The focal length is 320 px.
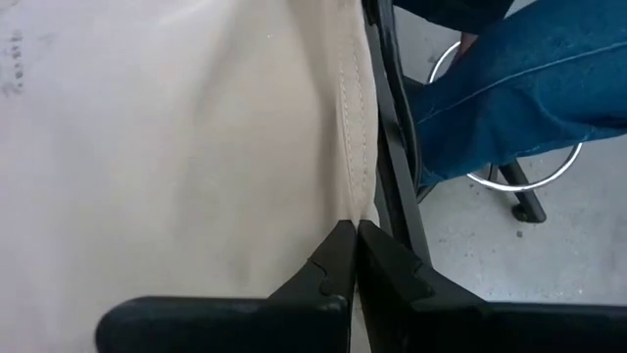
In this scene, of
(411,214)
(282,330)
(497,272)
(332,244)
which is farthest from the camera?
(497,272)

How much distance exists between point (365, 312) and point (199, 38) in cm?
13.1

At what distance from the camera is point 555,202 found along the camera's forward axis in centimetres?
107.9

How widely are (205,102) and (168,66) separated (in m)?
0.023

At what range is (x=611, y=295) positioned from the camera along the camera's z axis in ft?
3.495

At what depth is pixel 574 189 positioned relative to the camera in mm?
1093

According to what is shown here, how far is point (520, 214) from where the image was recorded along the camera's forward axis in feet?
3.484

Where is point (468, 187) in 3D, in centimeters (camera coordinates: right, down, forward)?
(51.4, 2.7, 106.3)

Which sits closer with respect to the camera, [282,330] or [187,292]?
[282,330]

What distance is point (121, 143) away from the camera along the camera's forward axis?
13.6cm

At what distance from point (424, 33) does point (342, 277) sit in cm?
118.3

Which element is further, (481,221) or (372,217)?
(481,221)

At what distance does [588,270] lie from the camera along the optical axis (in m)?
1.058

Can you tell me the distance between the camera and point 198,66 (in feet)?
0.461

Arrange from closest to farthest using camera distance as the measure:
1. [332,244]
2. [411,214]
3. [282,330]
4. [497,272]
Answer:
1. [282,330]
2. [332,244]
3. [411,214]
4. [497,272]

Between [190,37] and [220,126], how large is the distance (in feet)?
0.141

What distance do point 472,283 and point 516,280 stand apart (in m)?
0.156

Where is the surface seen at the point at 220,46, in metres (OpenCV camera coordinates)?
(-0.042, -0.059, 0.141)

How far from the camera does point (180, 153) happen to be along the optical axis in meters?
0.137

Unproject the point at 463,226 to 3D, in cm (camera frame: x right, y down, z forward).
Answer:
(48.5, 15.5, 103.5)

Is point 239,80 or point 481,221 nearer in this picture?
point 239,80

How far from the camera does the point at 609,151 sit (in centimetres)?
113.5

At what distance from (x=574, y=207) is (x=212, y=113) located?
4.381ft
